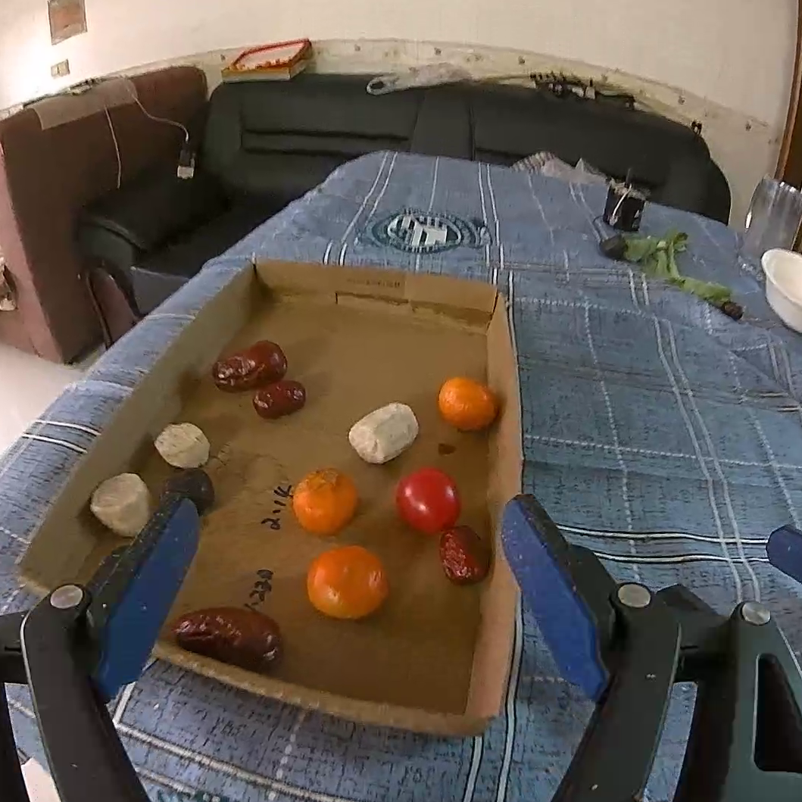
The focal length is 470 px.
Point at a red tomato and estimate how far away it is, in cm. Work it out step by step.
Pixel: (426, 497)
Edges: (397, 511), (457, 491)
Size in pixels = √((457 - 397)² + (511 - 491)²) = 63 px
True size ≈ 3.0 cm
Distance = focal length · true size / size in pixels = 470 · 3.0 / 63 = 22.4 cm
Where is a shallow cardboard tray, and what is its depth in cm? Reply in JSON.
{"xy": [367, 340], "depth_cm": 33.9}
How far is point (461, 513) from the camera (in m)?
0.22
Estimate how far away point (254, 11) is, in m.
1.39
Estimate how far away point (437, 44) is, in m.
1.30
